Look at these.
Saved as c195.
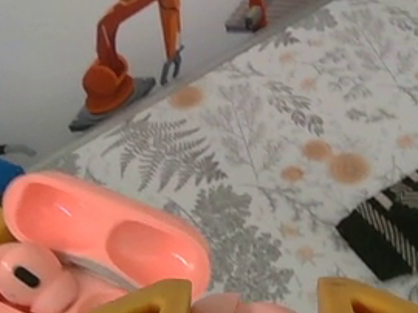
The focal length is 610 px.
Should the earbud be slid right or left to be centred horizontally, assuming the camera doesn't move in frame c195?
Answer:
right
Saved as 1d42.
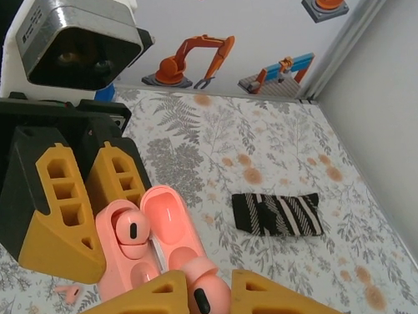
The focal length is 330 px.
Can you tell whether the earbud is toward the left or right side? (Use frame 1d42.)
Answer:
left
